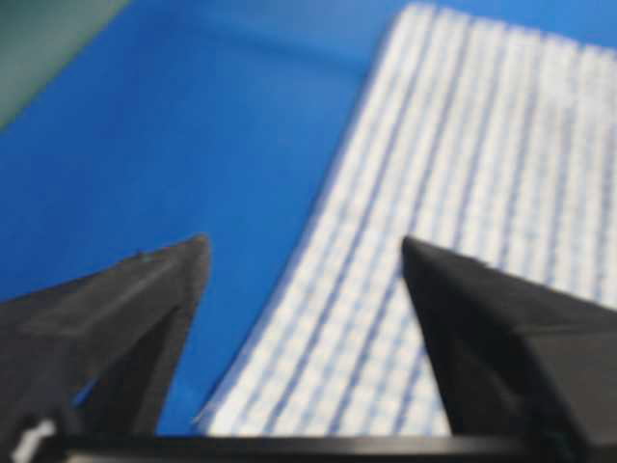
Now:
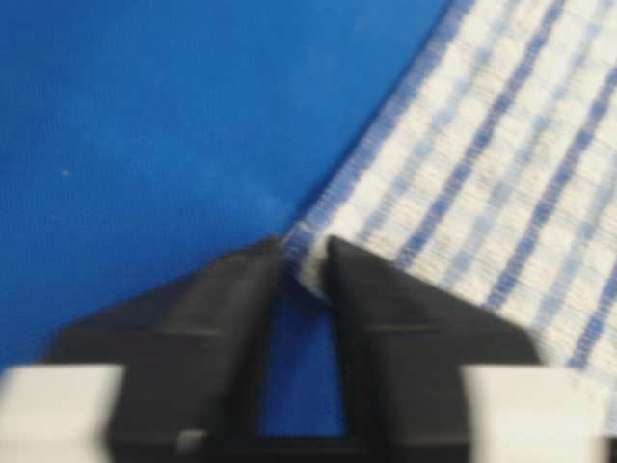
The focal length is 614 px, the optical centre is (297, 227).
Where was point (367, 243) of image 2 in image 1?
[246, 414]
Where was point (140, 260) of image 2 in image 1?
hidden
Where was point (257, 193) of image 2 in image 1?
[178, 392]
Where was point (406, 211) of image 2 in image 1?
[268, 392]
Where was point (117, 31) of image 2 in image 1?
hidden
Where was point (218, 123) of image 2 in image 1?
hidden
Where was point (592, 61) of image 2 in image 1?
[372, 287]
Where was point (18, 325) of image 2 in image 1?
out of view
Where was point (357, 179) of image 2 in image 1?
[237, 376]
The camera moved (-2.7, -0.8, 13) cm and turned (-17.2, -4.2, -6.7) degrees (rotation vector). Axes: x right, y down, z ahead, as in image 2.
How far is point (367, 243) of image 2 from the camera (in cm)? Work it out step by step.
Match in image 1: (246, 414)
Lens distortion: small
With the camera's turn undone = (246, 414) rotated by (17.2, 4.2, 6.7) degrees = (283, 220)
Disparity in x = 283 - 367 = -84 px
Pixels from centre = 283 - 297 = -14 px
Depth = (focal length * move right - pixels from centre * move ahead) / disparity = (614 * (-2.7) - (-14) * 13) / (-84) = (-1657.8 - (-182)) / (-84) = -1475.8 / (-84) = 17.6 cm
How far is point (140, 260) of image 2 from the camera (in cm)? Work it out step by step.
Match in image 1: hidden, so can't triangulate
Depth ≈ 17.0 cm
